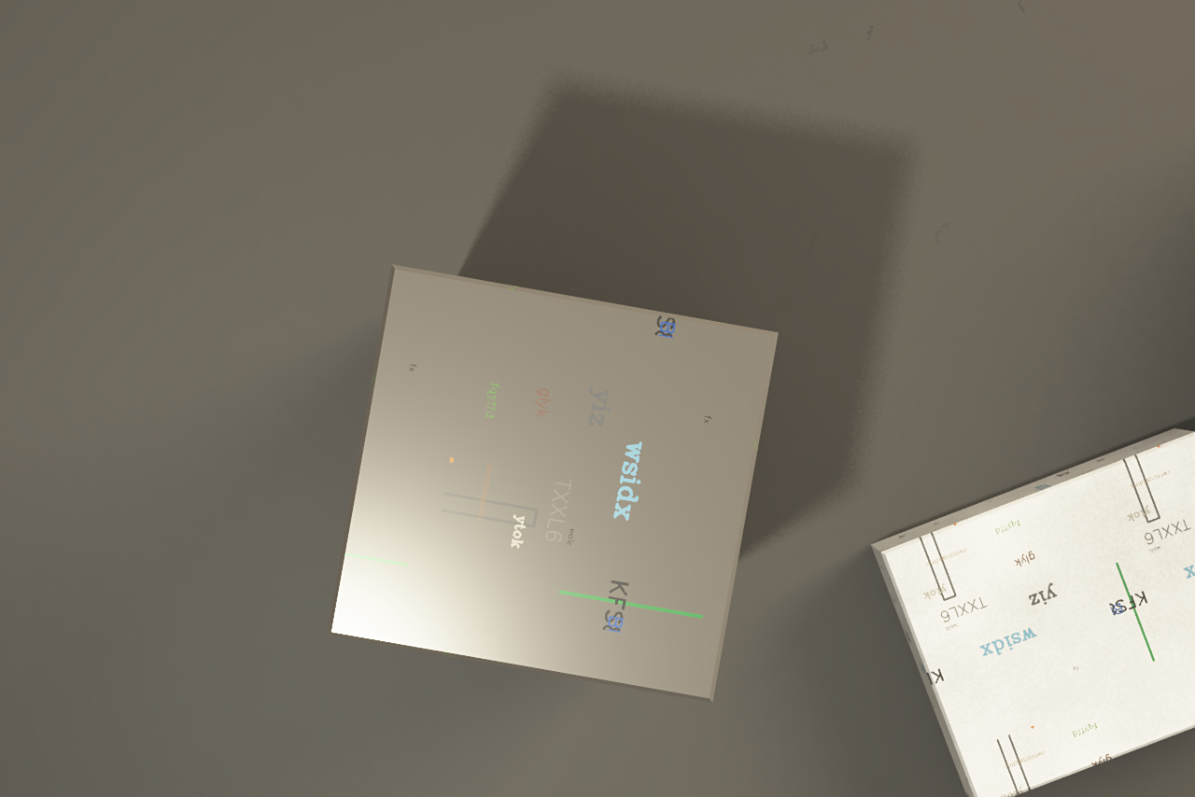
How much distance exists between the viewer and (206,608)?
2.367 feet

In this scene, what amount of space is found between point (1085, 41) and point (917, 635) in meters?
0.161

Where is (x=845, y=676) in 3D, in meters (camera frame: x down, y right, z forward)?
(0.073, 0.065, 0.722)

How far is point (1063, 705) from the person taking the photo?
69.5cm

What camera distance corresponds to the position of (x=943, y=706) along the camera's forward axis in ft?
2.279

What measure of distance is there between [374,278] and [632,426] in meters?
0.223

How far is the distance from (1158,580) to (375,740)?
0.206m

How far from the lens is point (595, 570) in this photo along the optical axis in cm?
51.0

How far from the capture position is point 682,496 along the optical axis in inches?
20.07

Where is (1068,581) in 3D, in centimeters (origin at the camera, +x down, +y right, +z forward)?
(4.6, 11.9, 69.4)

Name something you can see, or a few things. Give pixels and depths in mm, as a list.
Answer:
- box (552,483): 510 mm

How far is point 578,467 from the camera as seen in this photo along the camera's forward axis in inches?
20.07

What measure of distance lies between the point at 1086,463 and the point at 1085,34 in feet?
0.367

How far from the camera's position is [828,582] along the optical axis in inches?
28.39

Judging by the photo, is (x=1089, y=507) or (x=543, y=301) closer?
(x=543, y=301)

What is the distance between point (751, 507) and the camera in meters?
0.721

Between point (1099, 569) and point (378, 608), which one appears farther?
point (1099, 569)

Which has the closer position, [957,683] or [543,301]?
[543,301]
